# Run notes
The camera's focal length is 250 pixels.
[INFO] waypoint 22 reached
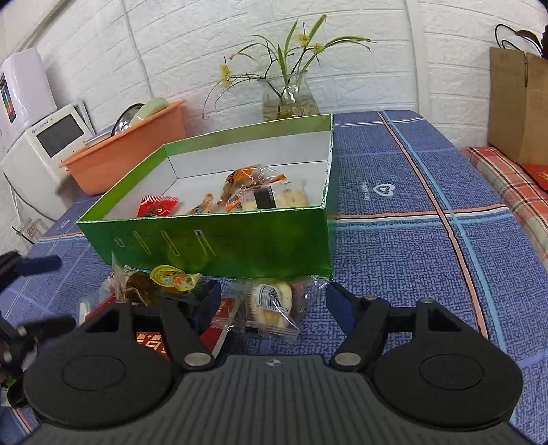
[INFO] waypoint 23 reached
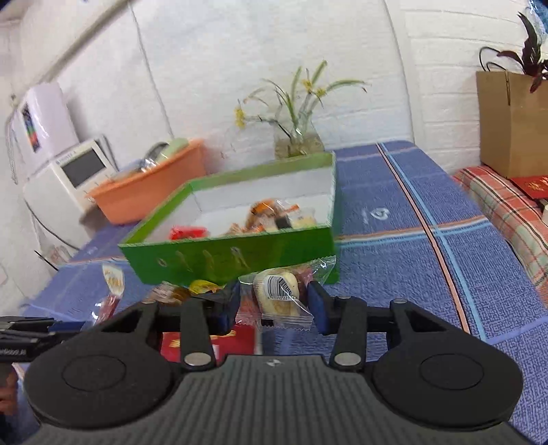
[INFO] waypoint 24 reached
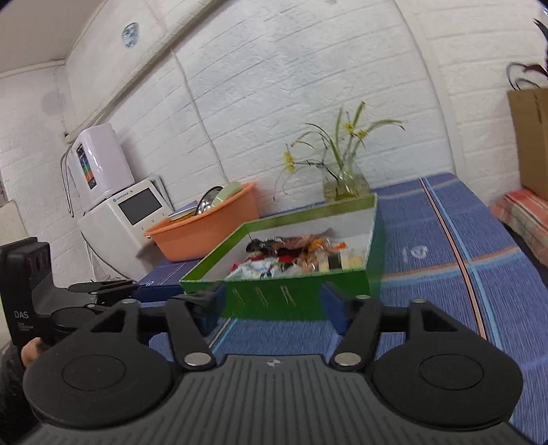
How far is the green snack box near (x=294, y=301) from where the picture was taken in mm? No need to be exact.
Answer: 280 mm
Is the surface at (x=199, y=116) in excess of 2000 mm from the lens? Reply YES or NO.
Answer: NO
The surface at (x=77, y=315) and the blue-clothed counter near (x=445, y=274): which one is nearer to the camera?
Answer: The surface at (x=77, y=315)
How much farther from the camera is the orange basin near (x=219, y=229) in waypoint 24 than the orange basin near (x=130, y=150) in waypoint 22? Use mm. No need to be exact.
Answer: 174 mm
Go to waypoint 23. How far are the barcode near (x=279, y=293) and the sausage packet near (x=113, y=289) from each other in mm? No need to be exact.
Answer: 182 mm
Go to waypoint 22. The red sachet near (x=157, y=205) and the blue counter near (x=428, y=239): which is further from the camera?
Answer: The red sachet
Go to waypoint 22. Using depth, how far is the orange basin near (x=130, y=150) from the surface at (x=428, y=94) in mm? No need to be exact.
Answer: 647 mm
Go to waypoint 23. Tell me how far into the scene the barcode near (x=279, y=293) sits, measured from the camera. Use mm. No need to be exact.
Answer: 130 mm
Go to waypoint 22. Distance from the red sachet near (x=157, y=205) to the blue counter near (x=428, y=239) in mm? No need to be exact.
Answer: 331 mm
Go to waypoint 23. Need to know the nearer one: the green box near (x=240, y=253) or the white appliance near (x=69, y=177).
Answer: The green box
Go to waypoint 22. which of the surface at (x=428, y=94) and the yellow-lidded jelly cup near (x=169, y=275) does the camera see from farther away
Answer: The surface at (x=428, y=94)
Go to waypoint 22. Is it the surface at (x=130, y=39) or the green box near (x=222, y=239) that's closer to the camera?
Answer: The green box near (x=222, y=239)
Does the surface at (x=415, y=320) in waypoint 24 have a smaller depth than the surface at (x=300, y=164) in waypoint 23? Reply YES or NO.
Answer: YES
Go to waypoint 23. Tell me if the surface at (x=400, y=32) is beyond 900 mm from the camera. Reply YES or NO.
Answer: NO
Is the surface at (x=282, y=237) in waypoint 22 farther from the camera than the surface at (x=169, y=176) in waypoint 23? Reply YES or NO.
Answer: NO
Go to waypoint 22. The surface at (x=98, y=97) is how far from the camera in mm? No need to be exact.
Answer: 595 mm
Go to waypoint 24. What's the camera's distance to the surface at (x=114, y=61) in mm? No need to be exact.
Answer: 762 mm
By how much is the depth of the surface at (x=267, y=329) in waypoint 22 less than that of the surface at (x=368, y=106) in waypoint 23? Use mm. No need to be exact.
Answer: 424 mm
